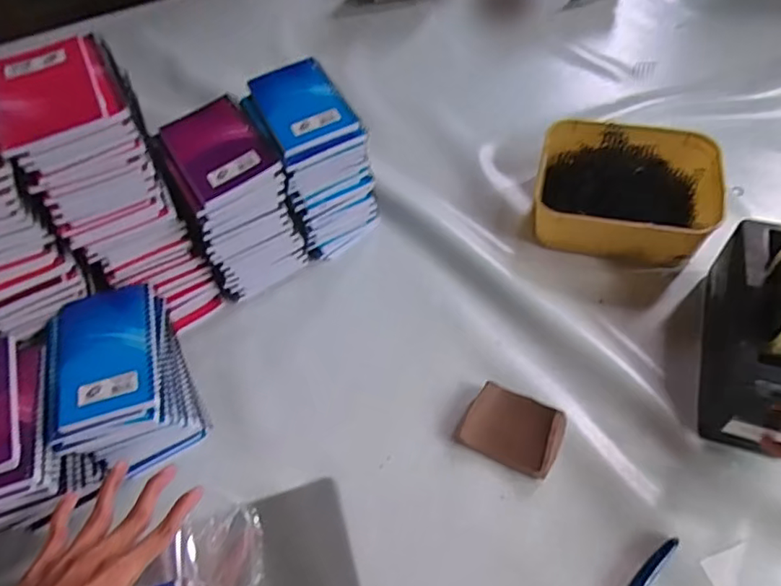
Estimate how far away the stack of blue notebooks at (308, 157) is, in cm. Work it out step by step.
Endpoints: (281, 67), (358, 240)
Real size ~ 22.1 cm
Size in the image = sqrt((358 - 281)**2 + (240 - 67)**2) = 189 px
Focal length ~ 570 px
Distance = focal length * real size / size in the image = 570 * 22.1 / 189 = 66.7 cm
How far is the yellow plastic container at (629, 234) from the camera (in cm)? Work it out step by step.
Endpoints: (533, 192), (726, 192)
Real size ~ 22.7 cm
Size in the image = 726 - 533 = 193 px
Distance = focal length * real size / size in the image = 570 * 22.7 / 193 = 67.0 cm
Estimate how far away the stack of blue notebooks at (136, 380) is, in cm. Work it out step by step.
Endpoints: (130, 285), (130, 476)
Real size ~ 18.5 cm
Size in the image = 476 - 285 = 191 px
Distance = focal length * real size / size in the image = 570 * 18.5 / 191 = 55.2 cm
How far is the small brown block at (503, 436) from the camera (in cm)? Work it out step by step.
Endpoints: (465, 410), (559, 450)
Real size ~ 9.7 cm
Size in the image = sqrt((559 - 465)**2 + (450 - 410)**2) = 102 px
Distance = focal length * real size / size in the image = 570 * 9.7 / 102 = 54.2 cm
